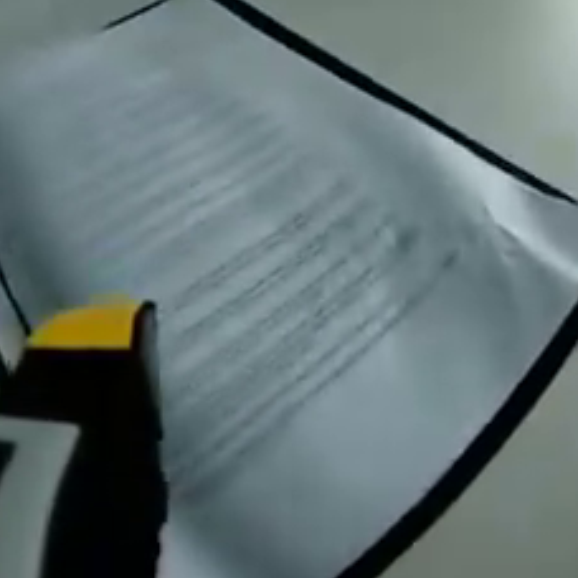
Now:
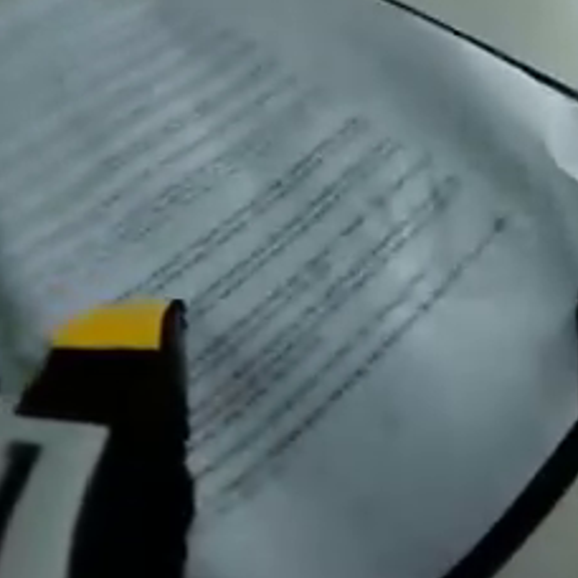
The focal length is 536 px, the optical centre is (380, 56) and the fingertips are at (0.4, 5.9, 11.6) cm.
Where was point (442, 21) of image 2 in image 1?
[410, 105]
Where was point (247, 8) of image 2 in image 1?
[249, 84]
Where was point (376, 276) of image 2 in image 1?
[355, 300]
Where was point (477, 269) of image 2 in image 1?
[430, 298]
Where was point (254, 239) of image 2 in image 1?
[261, 270]
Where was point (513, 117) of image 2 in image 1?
[461, 187]
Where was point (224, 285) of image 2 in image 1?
[234, 304]
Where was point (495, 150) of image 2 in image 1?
[447, 210]
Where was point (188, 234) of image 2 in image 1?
[207, 265]
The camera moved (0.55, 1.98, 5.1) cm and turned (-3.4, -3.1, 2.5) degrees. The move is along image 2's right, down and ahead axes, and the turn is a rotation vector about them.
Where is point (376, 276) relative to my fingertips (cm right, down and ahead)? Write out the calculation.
Match in image 1: (355, 300)
Lens distortion: large, but it mostly cancels out here
Without the rotation = (355, 300) rotated by (3.4, 3.1, -2.5) degrees = (394, 263)
Disparity in x = 394 − 376 = 18 px
Pixels from centre = 394 − 380 = 14 px
Depth = (focal length × move right − pixels from centre × move ahead) / disparity = (536 × 0.55 − 14 × 5.1) / 18 = (294.8 − 71.4) / 18 = 223.4 / 18 = 12.4 cm
Right of the camera ≈ -0.1 cm
Down from the camera ≈ 5.4 cm
Offset = (right, down, depth) − fingertips = (-0.1, 5.4, 12.4) − (0.4, 5.9, 11.6) = (-0.5, -0.5, 0.8) cm
Is that point where the fingertips would close? maybe
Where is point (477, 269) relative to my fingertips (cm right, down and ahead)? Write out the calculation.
Match in image 1: (430, 298)
Lens distortion: too large to triangulate
Depth by eye ≈ 12.7 cm
Right of the camera ≈ 2.5 cm
Down from the camera ≈ 5.4 cm
Offset = (right, down, depth) − fingertips = (2.5, 5.4, 12.7) − (0.4, 5.9, 11.6) = (2.1, -0.5, 1.1) cm
Is that point where the fingertips would close? maybe
